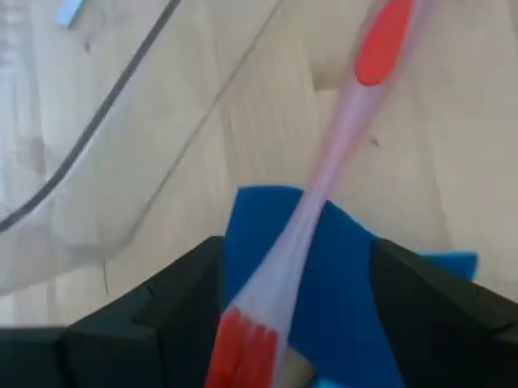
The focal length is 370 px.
**How far is the small blue sponge near (338,337) from me, looking through this camera, in centimetres?**
~15.6 centimetres

**The small blue sponge near (338,337): left or right of the hand?**
Right

**Am I supposed to move up or down in my camera frame to point at the small blue sponge near (338,337)?**
Down

